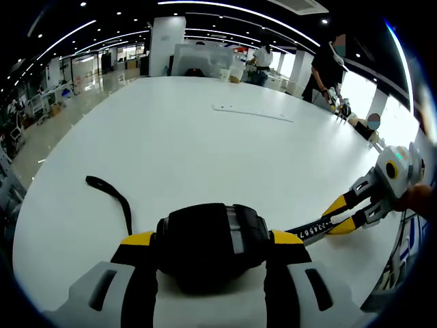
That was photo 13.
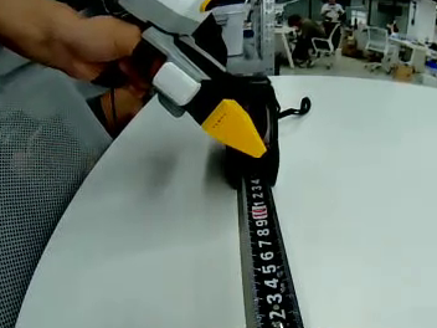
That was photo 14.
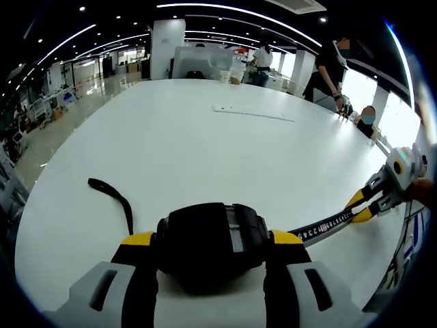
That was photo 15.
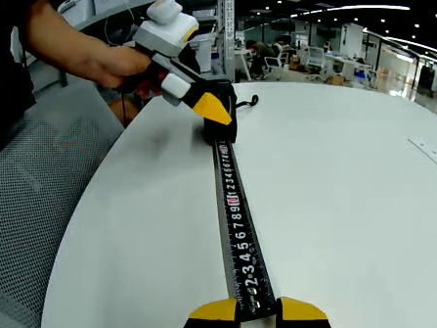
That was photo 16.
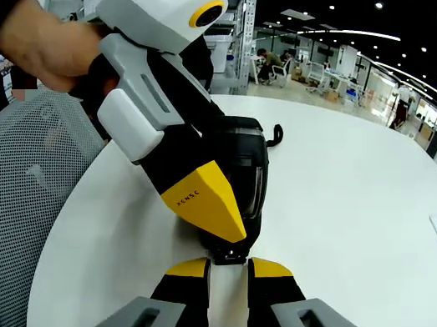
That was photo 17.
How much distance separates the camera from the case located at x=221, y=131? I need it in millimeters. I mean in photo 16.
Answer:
281 mm.
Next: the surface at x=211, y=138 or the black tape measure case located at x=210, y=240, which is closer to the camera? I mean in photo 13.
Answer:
The black tape measure case located at x=210, y=240 is closer.
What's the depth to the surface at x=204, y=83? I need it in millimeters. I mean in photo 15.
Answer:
771 mm from the camera.
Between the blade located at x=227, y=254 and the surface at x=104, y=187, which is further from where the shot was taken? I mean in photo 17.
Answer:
Probably the surface at x=104, y=187.
